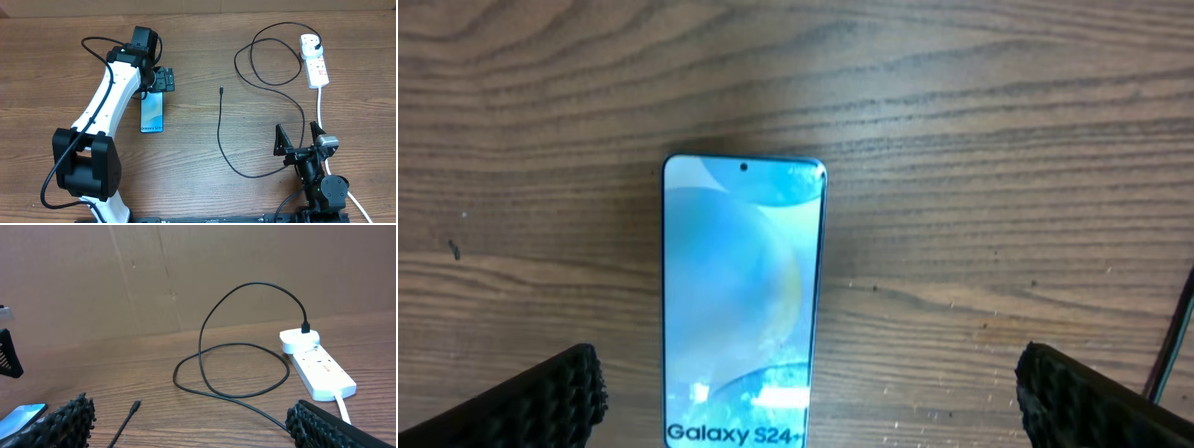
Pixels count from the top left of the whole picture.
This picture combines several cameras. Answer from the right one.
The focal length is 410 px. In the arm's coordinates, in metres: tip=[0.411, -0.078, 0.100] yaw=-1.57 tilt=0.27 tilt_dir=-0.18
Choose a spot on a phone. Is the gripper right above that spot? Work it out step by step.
Phone: pixel (742, 298)
Spot straight below the gripper: (784, 257)
Offset right in the image ≈ -0.020 m
Offset up in the image ≈ -0.021 m
Image right, in the arm's axes = (cos(yaw), sin(yaw)) = (cos(-1.57), sin(-1.57)) = (0.001, -1.000)
Image up, in the arm's axes = (-sin(yaw), cos(yaw)) = (1.000, 0.001)
Move = offset right × image right + offset up × image up = -0.020 × (0.001, -1.000) + (-0.021) × (1.000, 0.001) = (-0.021, 0.020) m
New position = tip + move = (0.411, -0.078) + (-0.021, 0.020) = (0.390, -0.058) m
Length of the move = √((-0.021)² + 0.020²) = 0.029 m
Lined up (within 0.02 m)? 0.029 ≥ 0.02, so no
